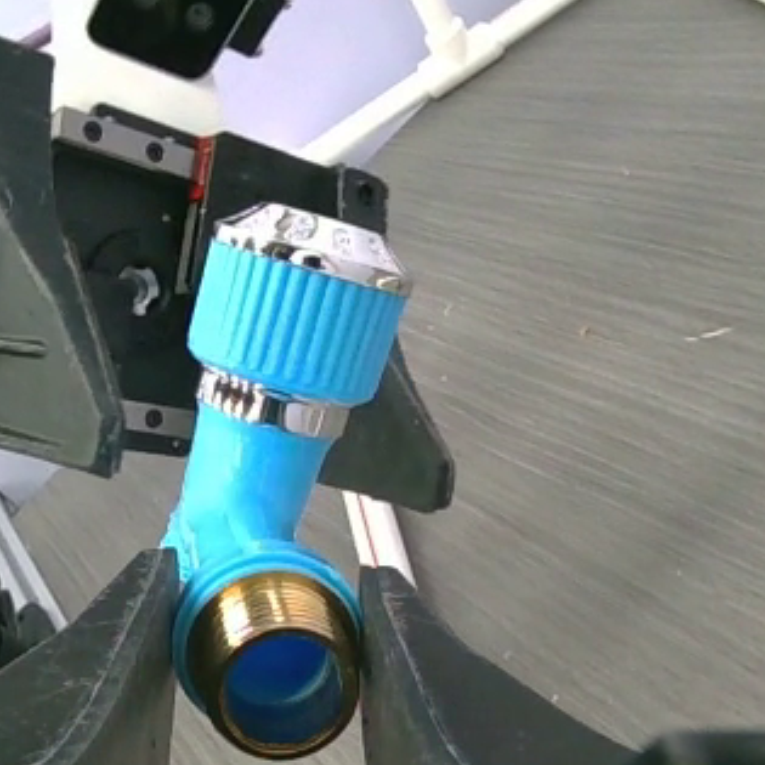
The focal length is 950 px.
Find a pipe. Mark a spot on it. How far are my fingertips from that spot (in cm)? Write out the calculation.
Where the fingertips would meet: at (267, 585), depth ≈ 14.9 cm
Pipe: at (299, 299), depth ≈ 15.7 cm
Forward = object depth - fingertip depth = 15.7 - 14.9 = 0.8 cm
Right of the fingertips ≈ 0.5 cm
Down from the fingertips ≈ -4.6 cm
Distance = sqrt(forward^2 + right^2 + down^2) = sqrt(0.8^2 + 0.5^2 + (-4.6)^2) = 4.7 cm
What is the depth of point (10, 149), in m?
0.235
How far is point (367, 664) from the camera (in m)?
0.099
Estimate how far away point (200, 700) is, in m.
0.089
